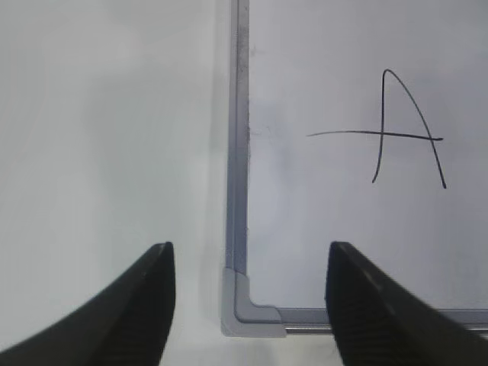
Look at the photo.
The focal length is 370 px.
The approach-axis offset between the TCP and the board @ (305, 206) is 17 centimetres.
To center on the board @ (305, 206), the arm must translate right.
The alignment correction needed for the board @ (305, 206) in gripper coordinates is 5 centimetres to the right and 6 centimetres down.
